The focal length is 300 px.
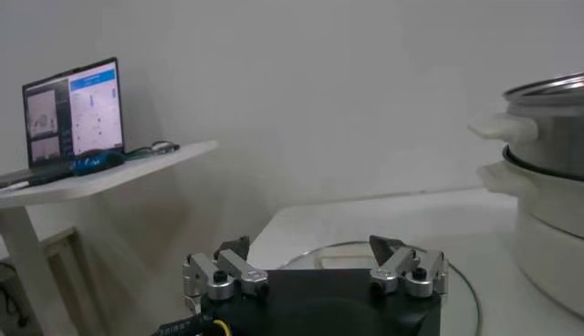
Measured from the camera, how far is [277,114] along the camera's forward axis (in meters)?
0.74

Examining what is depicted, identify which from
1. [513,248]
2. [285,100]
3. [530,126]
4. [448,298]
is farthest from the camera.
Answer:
[285,100]

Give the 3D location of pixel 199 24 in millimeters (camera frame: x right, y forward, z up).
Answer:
(-237, 740, 364)

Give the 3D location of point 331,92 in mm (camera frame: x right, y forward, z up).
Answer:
(85, 692, 180)

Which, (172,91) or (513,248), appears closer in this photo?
(513,248)

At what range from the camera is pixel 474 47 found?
590 millimetres

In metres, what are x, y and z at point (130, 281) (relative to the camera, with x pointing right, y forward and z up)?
(-0.577, 1.041, -0.387)

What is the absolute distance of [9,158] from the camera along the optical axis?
1068 mm

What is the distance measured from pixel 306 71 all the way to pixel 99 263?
0.99 meters

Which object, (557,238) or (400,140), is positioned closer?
(557,238)

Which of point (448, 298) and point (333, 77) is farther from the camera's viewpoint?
point (333, 77)

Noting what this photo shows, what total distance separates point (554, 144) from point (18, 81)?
4.442ft

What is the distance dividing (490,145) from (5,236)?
111.9cm

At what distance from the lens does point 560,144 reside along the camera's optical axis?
0.26 metres

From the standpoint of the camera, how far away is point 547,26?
21.60 inches

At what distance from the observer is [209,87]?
0.78 meters

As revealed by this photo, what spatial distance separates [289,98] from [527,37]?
487 millimetres

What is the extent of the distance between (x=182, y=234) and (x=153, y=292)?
279 mm

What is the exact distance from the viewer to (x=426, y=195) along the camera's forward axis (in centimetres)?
66.5

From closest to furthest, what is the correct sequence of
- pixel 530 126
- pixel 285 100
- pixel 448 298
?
pixel 530 126, pixel 448 298, pixel 285 100

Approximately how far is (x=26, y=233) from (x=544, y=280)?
1017mm

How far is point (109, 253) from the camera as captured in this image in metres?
1.03

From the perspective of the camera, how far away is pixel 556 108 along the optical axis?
10.21 inches
